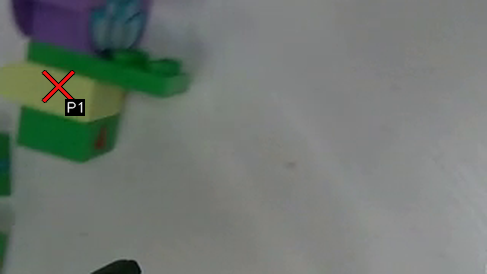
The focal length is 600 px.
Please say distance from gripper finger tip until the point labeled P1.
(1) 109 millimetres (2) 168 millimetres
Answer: (2) 168 millimetres
